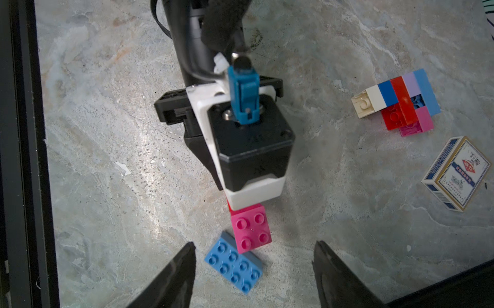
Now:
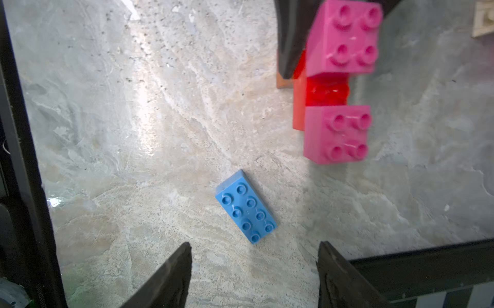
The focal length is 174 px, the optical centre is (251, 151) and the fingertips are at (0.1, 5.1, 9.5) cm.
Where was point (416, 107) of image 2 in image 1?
[339, 173]
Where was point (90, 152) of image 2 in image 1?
[97, 273]
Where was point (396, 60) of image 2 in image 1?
[310, 147]
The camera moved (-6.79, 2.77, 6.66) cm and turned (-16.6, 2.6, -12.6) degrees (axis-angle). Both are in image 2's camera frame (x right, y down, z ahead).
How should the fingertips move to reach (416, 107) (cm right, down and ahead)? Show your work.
Match in image 1: (339, 173)
Lens distortion: small
With the camera's turn undone = (339, 173) rotated by (16.6, -2.6, 12.6) degrees = (327, 140)
Disparity in x = 327 - 416 = -89 px
Pixels from centre = 327 - 251 = 76 px
Depth = (focal length × move right - pixels from centre × move ahead) / disparity = (174 × (-6.79) - 76 × 6.66) / (-89) = (-1181.46 - 506.16) / (-89) = -1687.62 / (-89) = 19.0 cm
Right of the camera ≈ 18.1 cm
Down from the camera ≈ -4.6 cm
Offset = (right, down, depth) - fingertips = (18.1, -4.6, 19.0) - (0.1, 5.1, 9.5) = (18.0, -9.7, 9.5) cm
Would the fingertips close on that exact spot? no
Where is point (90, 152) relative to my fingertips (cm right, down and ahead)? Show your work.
Match in image 1: (97, 273)
Lens distortion: small, but non-square pixels can throw off triangulation
Depth ≈ 15.4 cm
Right of the camera ≈ -14.4 cm
Down from the camera ≈ 0.1 cm
Offset = (right, down, depth) - fingertips = (-14.4, 0.1, 15.4) - (0.1, 5.1, 9.5) = (-14.5, -5.0, 5.9) cm
Would the fingertips close on that exact spot? no
